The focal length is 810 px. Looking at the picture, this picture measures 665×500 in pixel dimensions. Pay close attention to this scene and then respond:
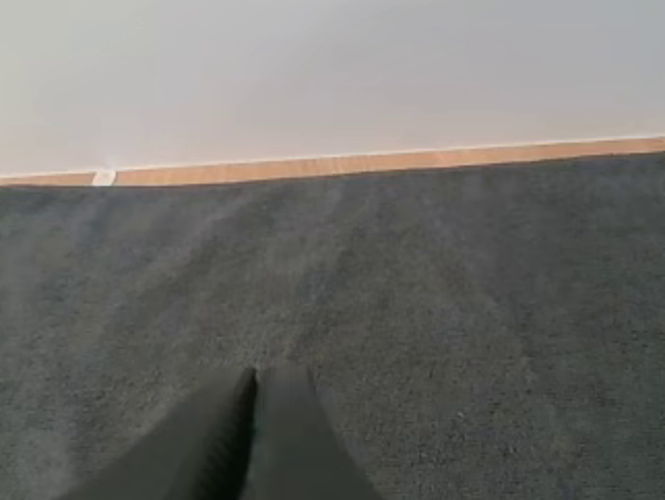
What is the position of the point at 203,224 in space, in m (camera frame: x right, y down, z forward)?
(-0.068, -0.014, 0.428)

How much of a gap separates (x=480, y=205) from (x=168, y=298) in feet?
0.551

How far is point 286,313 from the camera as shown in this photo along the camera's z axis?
359 mm

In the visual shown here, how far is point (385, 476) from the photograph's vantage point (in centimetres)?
27.9

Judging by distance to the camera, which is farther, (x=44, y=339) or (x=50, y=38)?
(x=50, y=38)

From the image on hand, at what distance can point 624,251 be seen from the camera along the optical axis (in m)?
0.381

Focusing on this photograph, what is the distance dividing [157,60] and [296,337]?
0.204 meters

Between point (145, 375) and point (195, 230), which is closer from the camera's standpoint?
point (145, 375)

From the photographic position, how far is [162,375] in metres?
0.333

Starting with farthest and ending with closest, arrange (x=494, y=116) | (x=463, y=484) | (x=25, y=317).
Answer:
(x=494, y=116)
(x=25, y=317)
(x=463, y=484)

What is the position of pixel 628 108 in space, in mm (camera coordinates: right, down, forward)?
(180, -86, 478)

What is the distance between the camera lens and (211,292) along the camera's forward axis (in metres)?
0.376

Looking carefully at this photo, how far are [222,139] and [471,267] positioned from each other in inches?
7.47

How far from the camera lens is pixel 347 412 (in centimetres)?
30.7

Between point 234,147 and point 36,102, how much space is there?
0.393ft

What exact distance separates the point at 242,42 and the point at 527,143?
18.4 centimetres

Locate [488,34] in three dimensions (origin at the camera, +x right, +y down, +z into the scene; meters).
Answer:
(0.089, -0.123, 0.450)

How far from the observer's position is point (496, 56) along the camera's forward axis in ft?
1.503

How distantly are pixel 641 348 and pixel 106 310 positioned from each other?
0.764 ft

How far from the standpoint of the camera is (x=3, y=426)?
31.6cm

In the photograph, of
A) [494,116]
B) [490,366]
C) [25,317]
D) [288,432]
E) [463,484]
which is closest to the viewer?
[288,432]

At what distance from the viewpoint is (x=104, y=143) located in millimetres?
492
